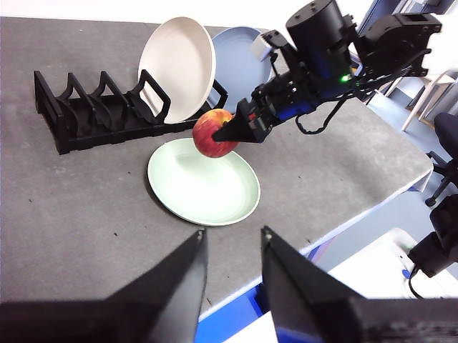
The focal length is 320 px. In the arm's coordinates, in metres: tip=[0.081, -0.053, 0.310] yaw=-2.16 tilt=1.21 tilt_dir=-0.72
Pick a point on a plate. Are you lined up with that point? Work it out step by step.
Plate: at (204, 182)
Going straight down, the gripper lands: below the picture
Gap right in the picture ≈ 0.045 m
Gap up in the picture ≈ 0.333 m
Picture right, in the arm's axes = (cos(yaw), sin(yaw)) = (cos(-2.16), sin(-2.16)) = (-0.556, -0.831)
Picture up, in the arm's axes = (-sin(yaw), cos(yaw)) = (0.831, -0.556)
Move = gap right × picture right + gap up × picture up = 0.045 × (-0.556, -0.831) + 0.333 × (0.831, -0.556) = (0.252, -0.223) m
Goal = tip + move = (0.081, -0.053) + (0.252, -0.223) = (0.333, -0.276) m
Length of the move = √(0.252² + (-0.223)²) = 0.337 m
Lined up (within 0.02 m)? 0.337 ≥ 0.02, so no
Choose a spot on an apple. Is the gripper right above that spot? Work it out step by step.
Apple: at (213, 133)
Going straight down, the gripper lands: below the picture
Gap right in the picture ≈ 0.030 m
Gap up in the picture ≈ 0.334 m
Picture right, in the arm's axes = (cos(yaw), sin(yaw)) = (cos(-2.16), sin(-2.16)) = (-0.556, -0.831)
Picture up, in the arm's axes = (-sin(yaw), cos(yaw)) = (0.831, -0.556)
Move = gap right × picture right + gap up × picture up = 0.030 × (-0.556, -0.831) + 0.334 × (0.831, -0.556) = (0.261, -0.211) m
Goal = tip + move = (0.081, -0.053) + (0.261, -0.211) = (0.342, -0.264) m
Length of the move = √(0.261² + (-0.211)²) = 0.336 m
Lined up (within 0.02 m)? 0.336 ≥ 0.02, so no
